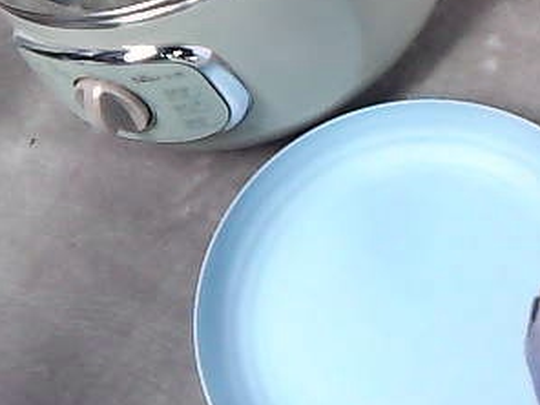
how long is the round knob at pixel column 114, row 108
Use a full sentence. The object referred to as the round knob at pixel column 114, row 108 is roughly 4.0 cm long.
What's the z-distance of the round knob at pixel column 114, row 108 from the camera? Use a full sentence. The camera is separated from the round knob at pixel column 114, row 108 by 39.1 cm.
